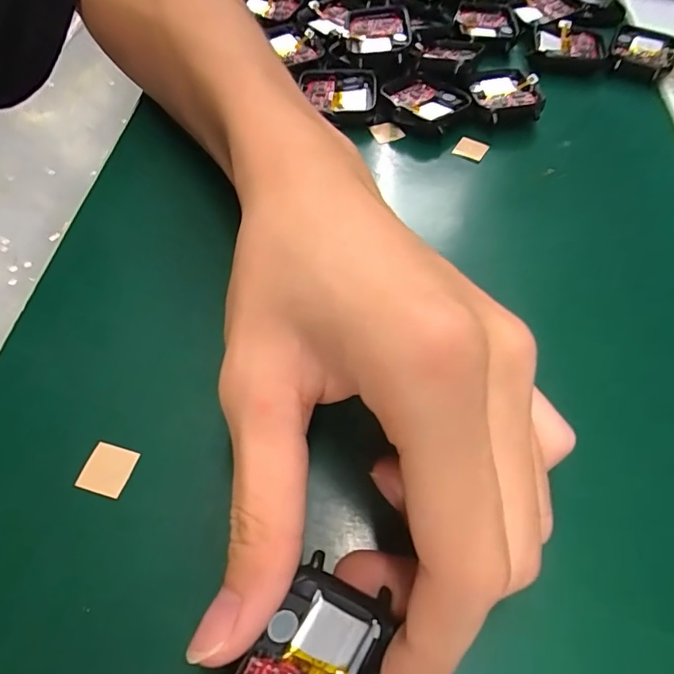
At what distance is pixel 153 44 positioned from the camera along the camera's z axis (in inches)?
8.02

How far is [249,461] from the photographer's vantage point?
11.3 centimetres

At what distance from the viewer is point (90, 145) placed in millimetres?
1358

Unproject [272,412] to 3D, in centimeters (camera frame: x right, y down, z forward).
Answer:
(-1.6, 1.9, 11.6)

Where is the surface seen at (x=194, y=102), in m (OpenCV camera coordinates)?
(-0.058, -0.096, 0.187)

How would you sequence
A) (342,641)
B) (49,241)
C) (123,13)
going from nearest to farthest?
1. (342,641)
2. (123,13)
3. (49,241)

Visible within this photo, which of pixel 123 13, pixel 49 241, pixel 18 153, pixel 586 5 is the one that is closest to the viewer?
pixel 123 13

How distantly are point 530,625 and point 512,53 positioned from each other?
41.3 centimetres

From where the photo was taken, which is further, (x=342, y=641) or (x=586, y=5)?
(x=586, y=5)

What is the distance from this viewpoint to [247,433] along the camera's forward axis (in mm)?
114

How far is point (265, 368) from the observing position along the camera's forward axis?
0.119m

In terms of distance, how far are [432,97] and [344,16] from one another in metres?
0.089

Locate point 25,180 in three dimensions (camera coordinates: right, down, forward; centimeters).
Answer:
(-87.3, -43.9, 127.8)

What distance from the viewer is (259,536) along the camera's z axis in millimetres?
108

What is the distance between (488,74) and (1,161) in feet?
4.993

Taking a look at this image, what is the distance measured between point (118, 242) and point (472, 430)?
0.576 feet

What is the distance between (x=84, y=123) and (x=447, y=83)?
4.990 feet

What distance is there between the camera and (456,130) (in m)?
0.241

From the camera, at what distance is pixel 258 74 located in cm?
16.8

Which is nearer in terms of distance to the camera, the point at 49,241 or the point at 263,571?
the point at 263,571

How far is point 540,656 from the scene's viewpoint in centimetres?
35.1

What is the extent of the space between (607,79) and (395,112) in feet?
0.466

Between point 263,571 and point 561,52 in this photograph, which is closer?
point 263,571
